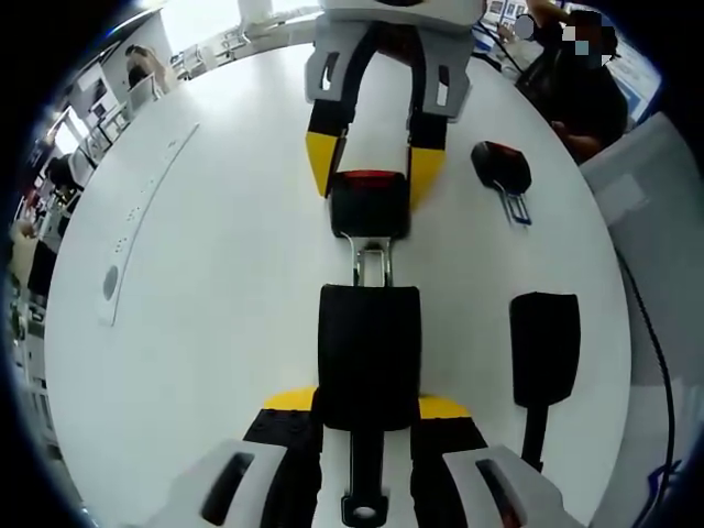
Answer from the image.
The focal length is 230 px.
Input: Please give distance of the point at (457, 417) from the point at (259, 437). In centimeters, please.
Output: 7.6cm.
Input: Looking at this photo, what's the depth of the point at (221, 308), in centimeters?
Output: 13.9cm.
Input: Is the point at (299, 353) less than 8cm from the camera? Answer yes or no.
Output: No.
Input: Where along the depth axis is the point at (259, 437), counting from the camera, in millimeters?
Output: 62mm.
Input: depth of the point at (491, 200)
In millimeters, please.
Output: 168mm.
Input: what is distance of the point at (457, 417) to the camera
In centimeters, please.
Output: 7.7cm.
